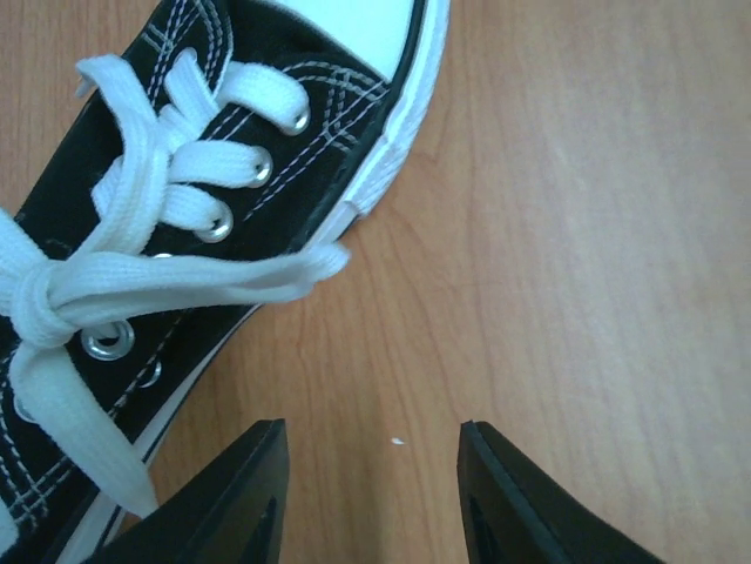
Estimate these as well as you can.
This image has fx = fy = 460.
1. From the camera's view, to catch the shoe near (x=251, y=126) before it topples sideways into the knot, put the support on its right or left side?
left
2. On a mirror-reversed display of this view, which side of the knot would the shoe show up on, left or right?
left
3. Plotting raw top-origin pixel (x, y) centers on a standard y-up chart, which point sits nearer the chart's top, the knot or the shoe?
the knot
